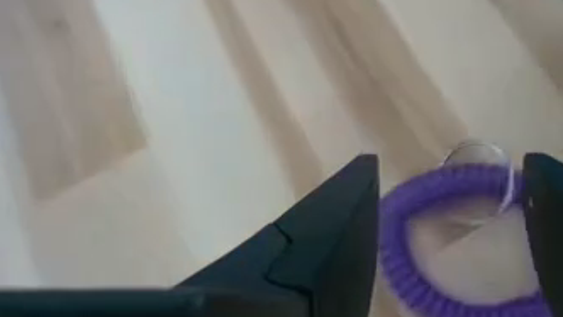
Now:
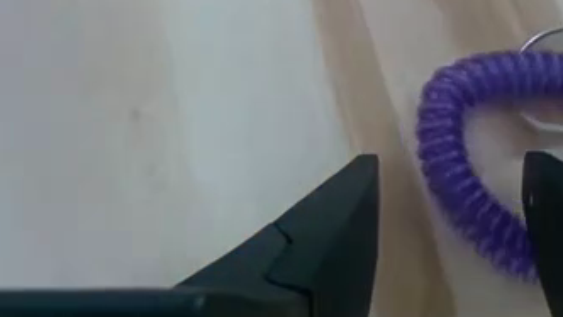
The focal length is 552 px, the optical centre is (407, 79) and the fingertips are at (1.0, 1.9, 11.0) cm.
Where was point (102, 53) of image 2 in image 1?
[133, 236]
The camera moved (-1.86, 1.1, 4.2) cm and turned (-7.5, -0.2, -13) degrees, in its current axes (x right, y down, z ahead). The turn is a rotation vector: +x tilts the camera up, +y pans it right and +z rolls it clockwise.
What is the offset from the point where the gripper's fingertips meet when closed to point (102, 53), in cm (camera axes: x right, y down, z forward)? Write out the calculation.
Match in image 1: (133, 236)
Lens distortion: small
Corrected for the turn = (133, 236) rotated by (7.5, 0.2, 13) degrees = (121, 97)
Disparity in y = 97 - 53 = 44 px
Pixels from centre = 97 - 79 = 18 px
Depth = (focal length * move down - pixels from centre * move ahead) / disparity = (552 * 1.1 - 18 * 4.2) / 44 = (607.2 - 75.6) / 44 = 531.6 / 44 = 12.1 cm
Right of the camera = (x - centre x) * depth / focal length = (102 - 407) * 12.1 / 552 = -6.7 cm
Down from the camera = (y - centre y) * depth / focal length = (53 - 79) * 12.1 / 552 = -0.6 cm
From the fingertips = (right, down, depth) - fingertips = (-6.7, -0.6, 12.1) - (1.0, 1.9, 11.0) = (-7.7, -2.5, 1.1) cm
Between the fingers? no
